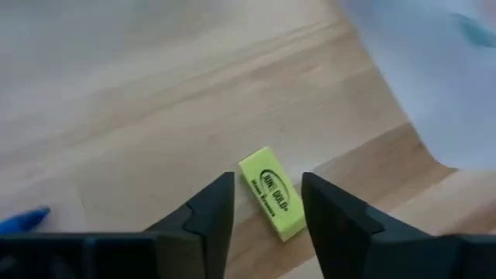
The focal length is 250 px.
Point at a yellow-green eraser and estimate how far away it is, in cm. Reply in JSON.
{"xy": [269, 182], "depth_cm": 14.0}
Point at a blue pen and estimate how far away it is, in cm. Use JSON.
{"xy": [19, 224], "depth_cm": 11.6}
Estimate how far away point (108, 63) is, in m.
0.142
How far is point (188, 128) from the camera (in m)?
0.143
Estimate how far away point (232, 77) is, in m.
0.154
